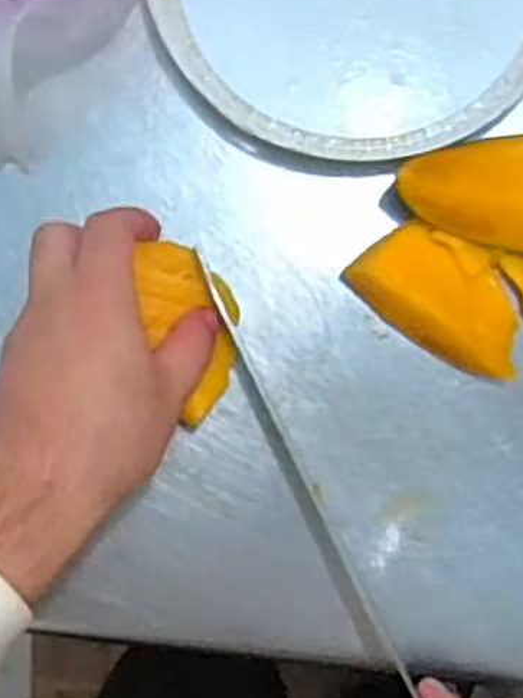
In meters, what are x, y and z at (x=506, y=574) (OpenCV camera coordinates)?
(0.112, 0.102, 0.462)

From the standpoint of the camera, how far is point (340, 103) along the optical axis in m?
0.460

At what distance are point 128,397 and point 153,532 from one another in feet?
0.376

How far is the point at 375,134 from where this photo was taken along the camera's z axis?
1.499ft

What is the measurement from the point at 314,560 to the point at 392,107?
21.7 centimetres

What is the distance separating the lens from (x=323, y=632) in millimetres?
460

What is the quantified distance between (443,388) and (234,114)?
16.2 centimetres

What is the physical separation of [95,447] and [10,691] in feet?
3.383

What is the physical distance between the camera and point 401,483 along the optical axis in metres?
0.462

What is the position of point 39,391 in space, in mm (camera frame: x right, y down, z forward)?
(-85, 16, 371)

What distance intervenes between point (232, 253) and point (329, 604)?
16.8 centimetres

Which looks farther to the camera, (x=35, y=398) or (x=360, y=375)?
(x=360, y=375)

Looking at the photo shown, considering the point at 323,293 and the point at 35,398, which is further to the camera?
the point at 323,293

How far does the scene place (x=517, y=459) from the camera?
46.0 cm

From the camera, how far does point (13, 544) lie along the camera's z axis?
0.343m

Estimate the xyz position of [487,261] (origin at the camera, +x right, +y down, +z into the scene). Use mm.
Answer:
(106, -41, 453)

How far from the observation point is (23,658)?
50.94 inches

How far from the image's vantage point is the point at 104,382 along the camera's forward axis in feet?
1.218

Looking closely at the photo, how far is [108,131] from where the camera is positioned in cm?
46.6

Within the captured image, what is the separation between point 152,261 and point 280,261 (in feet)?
0.207
